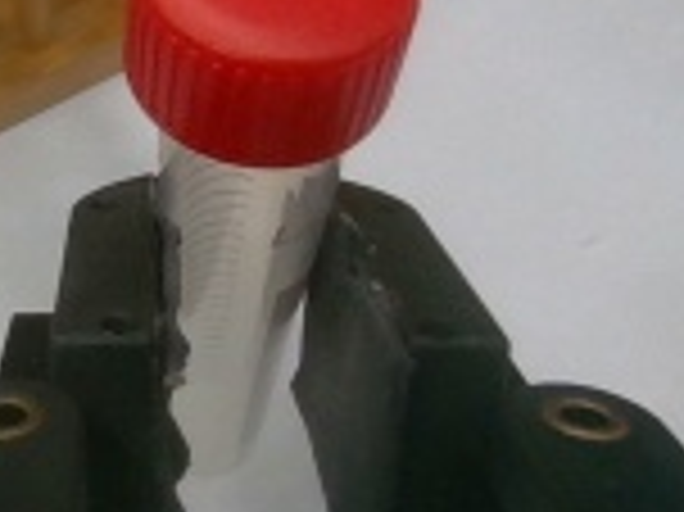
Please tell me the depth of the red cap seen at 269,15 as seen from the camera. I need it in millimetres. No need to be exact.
53 mm.
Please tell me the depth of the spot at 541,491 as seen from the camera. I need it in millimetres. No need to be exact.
68 mm.
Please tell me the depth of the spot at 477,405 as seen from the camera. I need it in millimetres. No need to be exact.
79 mm.
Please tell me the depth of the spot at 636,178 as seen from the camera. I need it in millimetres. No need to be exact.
289 mm.
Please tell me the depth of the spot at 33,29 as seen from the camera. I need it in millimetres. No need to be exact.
254 mm.
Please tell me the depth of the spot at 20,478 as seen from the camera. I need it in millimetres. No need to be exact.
62 mm.
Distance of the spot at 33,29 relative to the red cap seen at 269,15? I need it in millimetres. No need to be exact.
220 mm.
